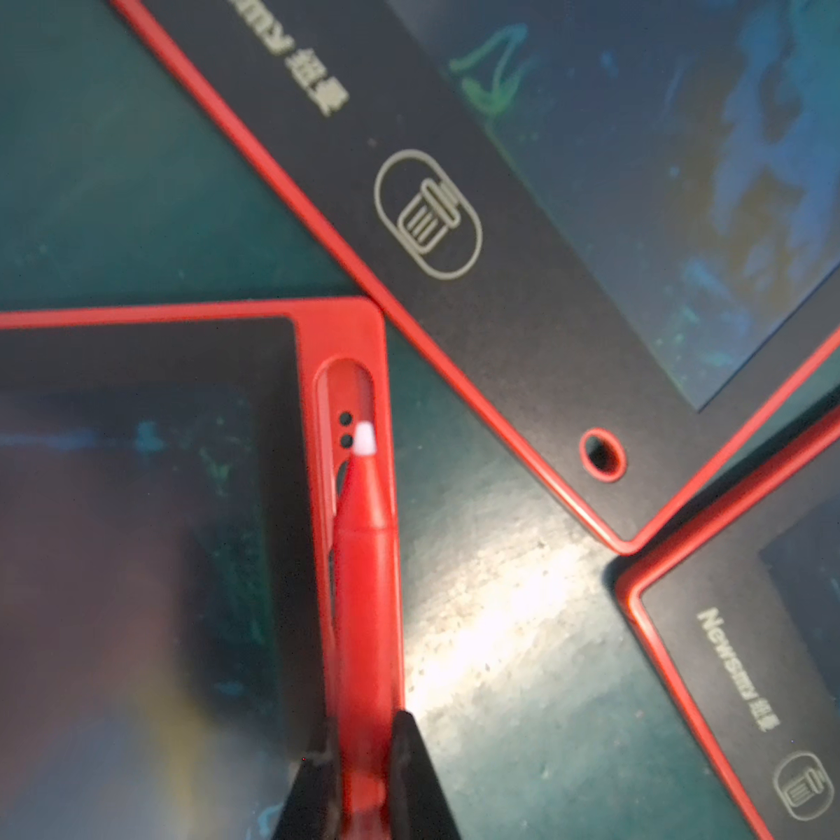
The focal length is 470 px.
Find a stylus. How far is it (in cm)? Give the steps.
Position in the image: (366, 532)
Edge pixels: (335, 631), (395, 630)
Size in the image = sqrt((395 - 335)^2 + (631 - 630)^2) = 60 px
True size ≈ 1.0 cm
Depth = focal length * true size / size in the image = 470 * 1.0 / 60 = 7.8 cm
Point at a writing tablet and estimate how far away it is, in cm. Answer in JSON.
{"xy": [622, 197], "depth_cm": 8.2}
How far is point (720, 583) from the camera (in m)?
0.100
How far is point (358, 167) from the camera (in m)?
0.076
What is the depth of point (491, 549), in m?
0.095
